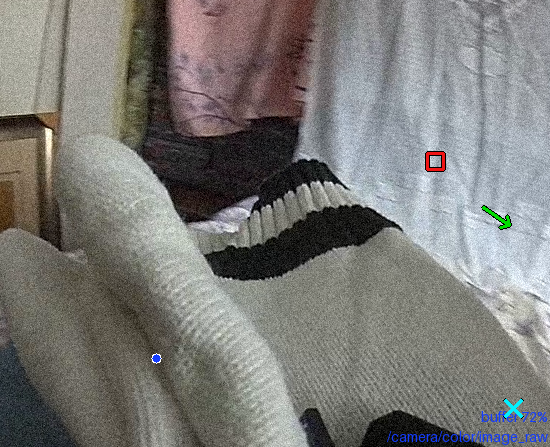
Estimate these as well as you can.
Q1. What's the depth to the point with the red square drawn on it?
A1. Approx. 81.1 cm.

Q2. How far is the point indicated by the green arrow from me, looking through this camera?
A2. Approx. 78.3 cm.

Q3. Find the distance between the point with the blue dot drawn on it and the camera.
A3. Approx. 9.0 cm.

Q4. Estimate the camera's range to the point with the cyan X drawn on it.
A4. Approx. 11.3 cm.

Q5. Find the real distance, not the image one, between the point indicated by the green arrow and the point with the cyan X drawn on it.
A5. Approx. 76.4 cm.

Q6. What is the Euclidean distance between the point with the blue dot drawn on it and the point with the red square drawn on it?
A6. Approx. 80.1 cm.

